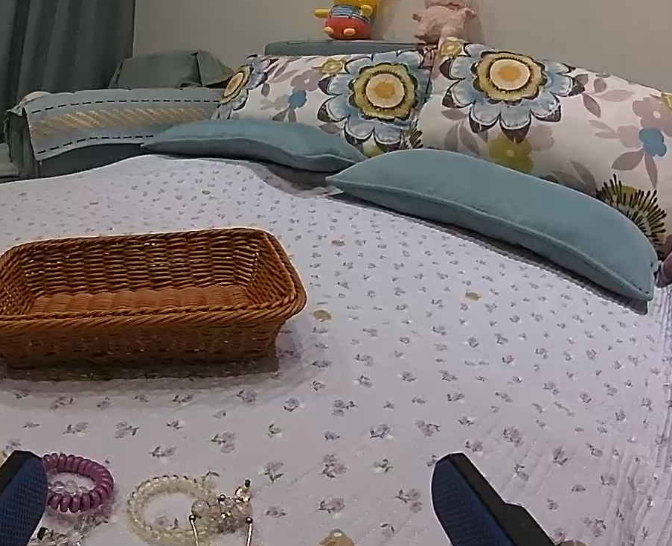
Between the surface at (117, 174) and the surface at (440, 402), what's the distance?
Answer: About 0.978 m, straight-line.
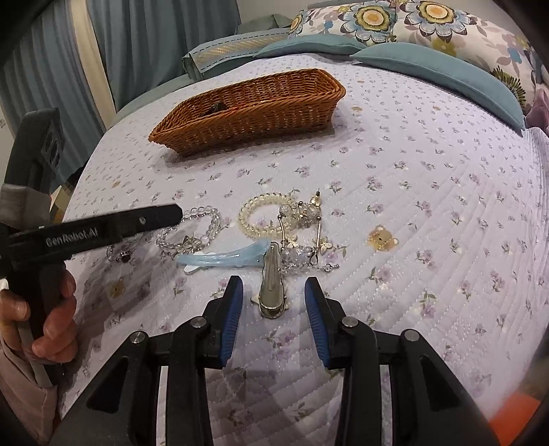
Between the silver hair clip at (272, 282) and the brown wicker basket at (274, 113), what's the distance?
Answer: About 0.203 m, straight-line.
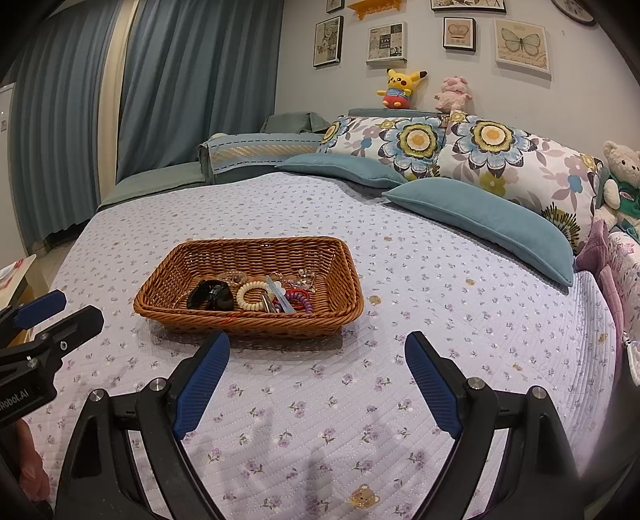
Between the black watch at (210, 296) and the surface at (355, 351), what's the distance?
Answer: About 0.186 m, straight-line.
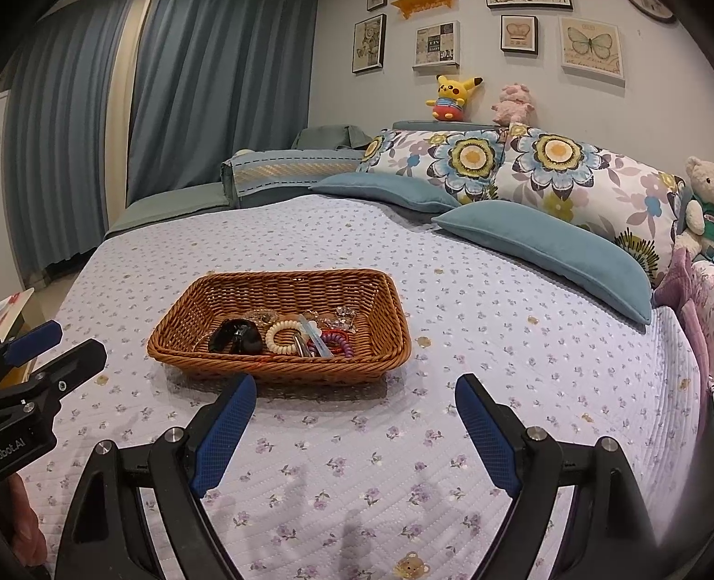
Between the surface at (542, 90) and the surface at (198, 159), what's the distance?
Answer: About 2.324 m, straight-line.
